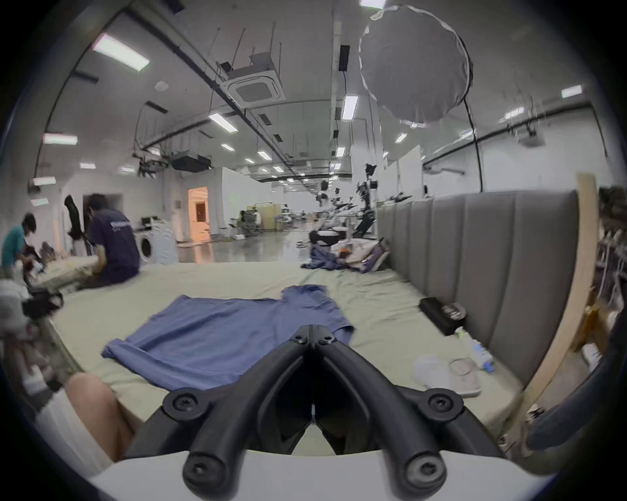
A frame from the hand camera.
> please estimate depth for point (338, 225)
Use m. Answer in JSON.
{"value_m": 5.18}
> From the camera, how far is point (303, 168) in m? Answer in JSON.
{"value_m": 7.87}
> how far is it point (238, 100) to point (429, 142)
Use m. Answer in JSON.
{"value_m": 8.07}
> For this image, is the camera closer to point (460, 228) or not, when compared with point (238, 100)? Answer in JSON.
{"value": true}
